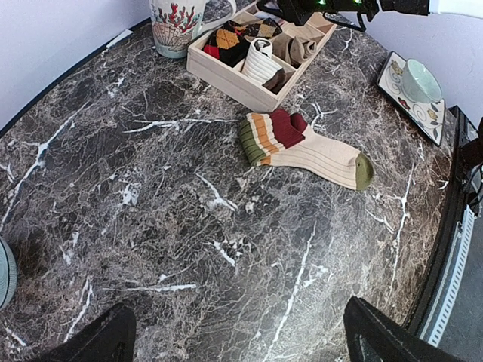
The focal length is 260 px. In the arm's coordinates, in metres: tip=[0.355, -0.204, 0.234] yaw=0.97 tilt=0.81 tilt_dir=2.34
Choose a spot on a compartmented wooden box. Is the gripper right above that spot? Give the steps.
Compartmented wooden box: at (223, 77)
Where the gripper would land: (203, 291)
Gap right in the image ~ 0.018 m
Gap up in the image ~ 0.297 m
Image right, in the arm's axes = (cos(yaw), sin(yaw)) = (cos(0.97), sin(0.97)) = (0.565, 0.825)
Image up, in the arm's axes = (-sin(yaw), cos(yaw)) = (-0.825, 0.565)
Move = gap right * image right + gap up * image up = 0.018 * (0.565, 0.825) + 0.297 * (-0.825, 0.565) = (-0.235, 0.183) m
Target = tip + move = (0.355, -0.204) + (-0.235, 0.183) = (0.120, -0.021) m
Length of the move = sqrt((-0.235)**2 + 0.183**2) = 0.298 m
Lined up (within 0.02 m)? 0.298 >= 0.02, so no
